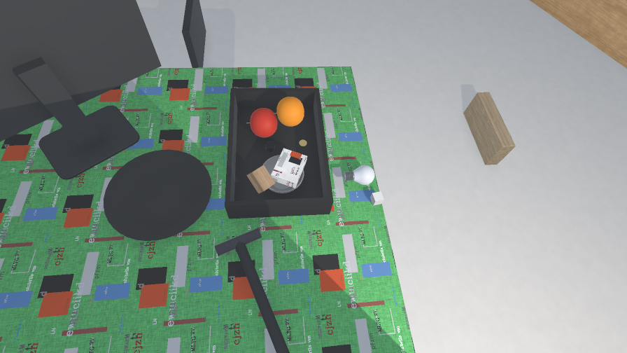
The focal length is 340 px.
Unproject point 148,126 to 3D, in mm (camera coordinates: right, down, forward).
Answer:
(-482, -146, 986)

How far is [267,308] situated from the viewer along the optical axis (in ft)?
2.420

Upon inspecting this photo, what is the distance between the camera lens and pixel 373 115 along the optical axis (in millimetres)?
2303

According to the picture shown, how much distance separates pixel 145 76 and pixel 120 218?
499 mm

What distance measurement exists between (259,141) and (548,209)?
1.911 m

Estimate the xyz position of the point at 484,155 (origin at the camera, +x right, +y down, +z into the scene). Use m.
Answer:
(1.093, -0.132, 2.161)

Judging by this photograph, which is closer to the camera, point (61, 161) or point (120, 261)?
point (120, 261)

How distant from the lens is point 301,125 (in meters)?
1.030

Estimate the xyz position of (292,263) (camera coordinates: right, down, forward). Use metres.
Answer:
(-0.052, 0.210, 0.817)

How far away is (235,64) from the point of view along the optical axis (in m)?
2.446

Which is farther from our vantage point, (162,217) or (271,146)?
(271,146)

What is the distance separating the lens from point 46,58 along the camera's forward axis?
724 mm

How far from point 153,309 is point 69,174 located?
0.432m

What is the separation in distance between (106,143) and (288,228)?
559 mm

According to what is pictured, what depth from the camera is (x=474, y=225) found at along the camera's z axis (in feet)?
6.370

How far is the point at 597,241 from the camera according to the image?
195.3 cm

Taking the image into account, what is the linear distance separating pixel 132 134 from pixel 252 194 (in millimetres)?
393

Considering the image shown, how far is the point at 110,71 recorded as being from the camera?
2.761ft

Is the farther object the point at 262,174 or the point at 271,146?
the point at 271,146

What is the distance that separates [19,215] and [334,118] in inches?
33.85

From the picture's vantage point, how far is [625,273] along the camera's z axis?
1.865 meters
